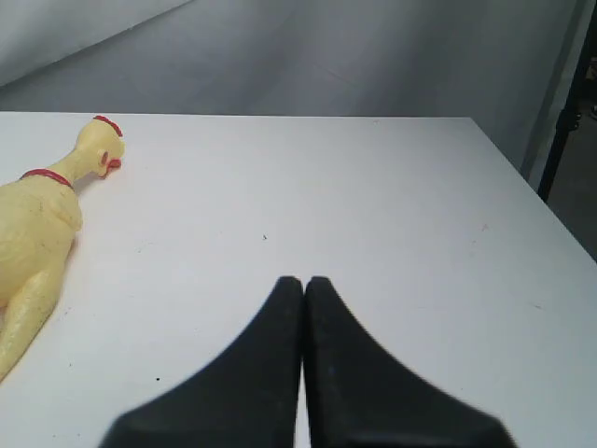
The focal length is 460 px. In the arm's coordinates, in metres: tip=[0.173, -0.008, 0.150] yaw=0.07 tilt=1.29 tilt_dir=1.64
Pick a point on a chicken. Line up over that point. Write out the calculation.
Chicken: at (38, 233)
Going straight down, the gripper lands: below the picture
Error right in the picture: about -0.194 m
Error up in the picture: about 0.194 m
Picture right, in the arm's axes = (cos(yaw), sin(yaw)) = (cos(0.07), sin(0.07)) = (0.998, 0.070)
Picture up, in the arm's axes = (-sin(yaw), cos(yaw)) = (-0.070, 0.998)
Move = error right * picture right + error up * picture up = -0.194 * (0.998, 0.070) + 0.194 * (-0.070, 0.998) = (-0.207, 0.180) m
Target = tip + move = (0.173, -0.008) + (-0.207, 0.180) = (-0.034, 0.172) m
Distance to move = sqrt((-0.207)^2 + 0.180^2) = 0.274 m
Lined up already (within 0.02 m)? 0.274 >= 0.02, so no
